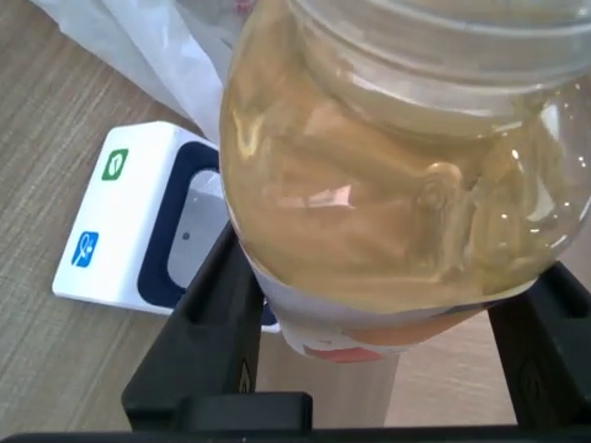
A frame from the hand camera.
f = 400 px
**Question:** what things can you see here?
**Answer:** there's a clear container of amber liquid, a white and dark blue device with green and blue icons, a whitish plastic bag and a wooden surface, plus the black gripper.

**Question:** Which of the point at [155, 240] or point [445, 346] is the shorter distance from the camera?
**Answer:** the point at [155, 240]

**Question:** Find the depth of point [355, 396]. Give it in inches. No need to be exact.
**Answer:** 15 inches

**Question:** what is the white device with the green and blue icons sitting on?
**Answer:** it's sitting on a wood-grain surface.

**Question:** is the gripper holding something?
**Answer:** yes, it's got something between its black fingers.

